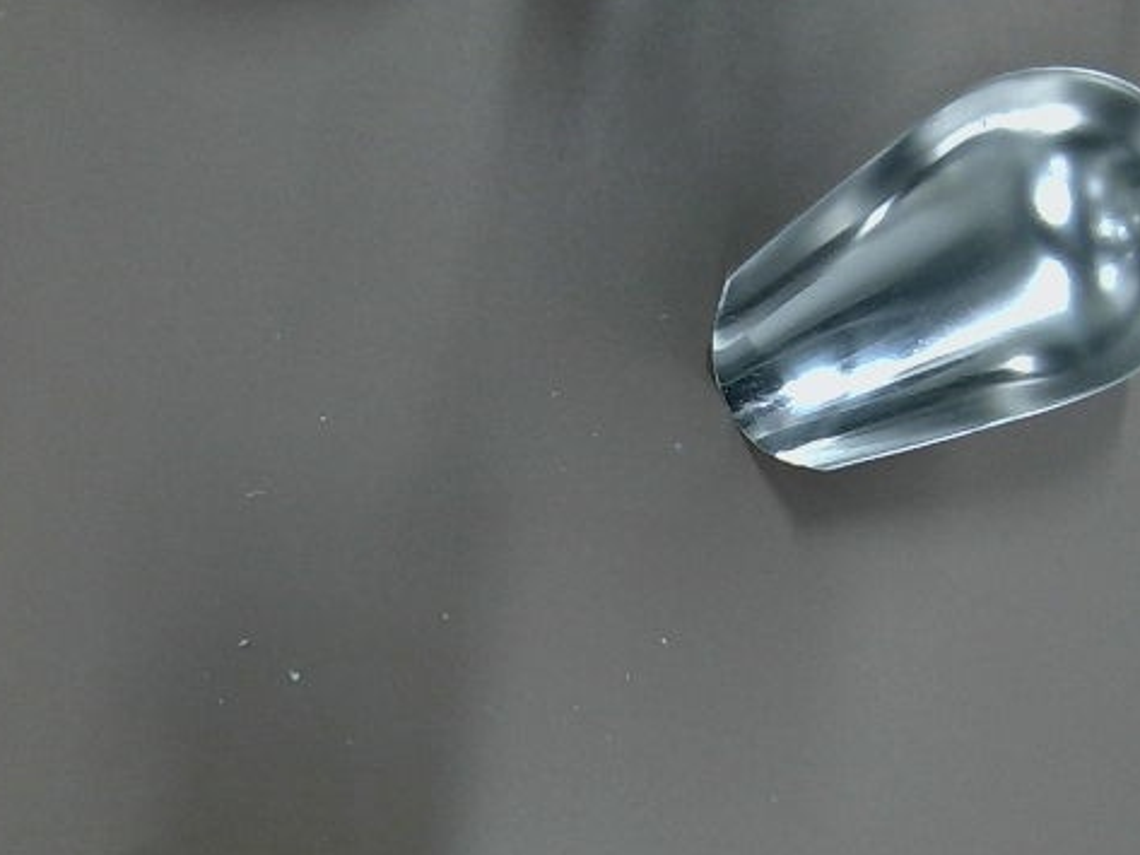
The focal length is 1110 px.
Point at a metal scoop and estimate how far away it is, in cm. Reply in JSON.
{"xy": [1015, 256], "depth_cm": 34.1}
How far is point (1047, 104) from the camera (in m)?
0.335
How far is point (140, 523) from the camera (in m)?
0.360
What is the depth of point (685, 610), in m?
0.361
